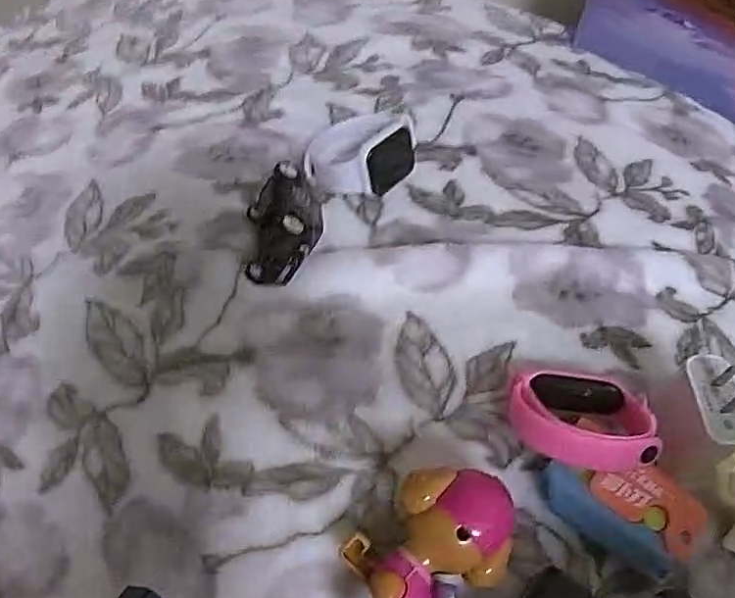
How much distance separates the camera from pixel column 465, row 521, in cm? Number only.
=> 18.9
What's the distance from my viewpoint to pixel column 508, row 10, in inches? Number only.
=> 18.4
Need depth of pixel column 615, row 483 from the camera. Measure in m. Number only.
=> 0.211
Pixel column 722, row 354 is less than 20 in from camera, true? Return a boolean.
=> true
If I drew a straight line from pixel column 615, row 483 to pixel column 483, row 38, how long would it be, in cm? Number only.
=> 35.4
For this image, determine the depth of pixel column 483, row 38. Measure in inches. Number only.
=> 17.1
